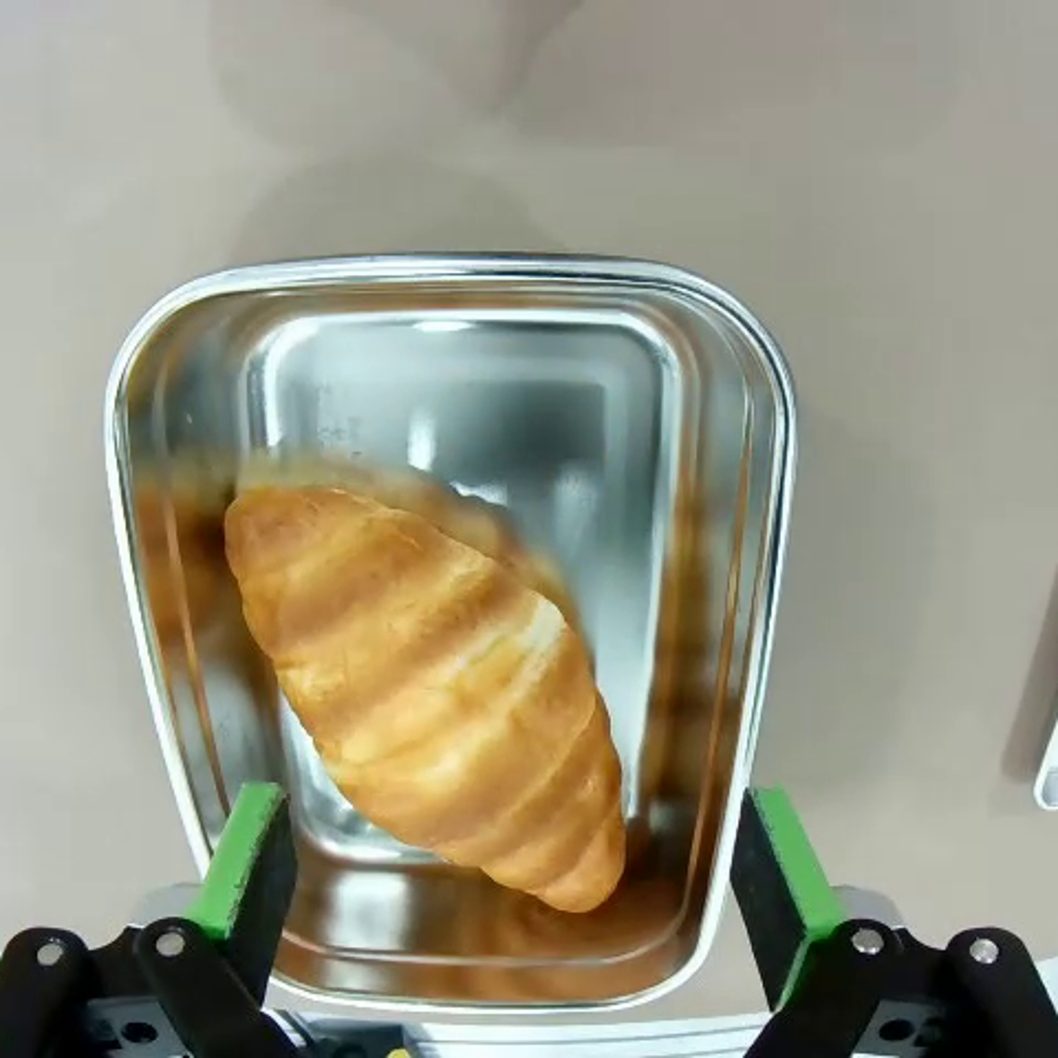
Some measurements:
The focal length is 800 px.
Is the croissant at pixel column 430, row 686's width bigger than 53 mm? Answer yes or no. yes
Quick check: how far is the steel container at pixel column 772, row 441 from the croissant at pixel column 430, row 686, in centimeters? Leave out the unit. 8.9
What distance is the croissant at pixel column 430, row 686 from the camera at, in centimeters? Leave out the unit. 17.4
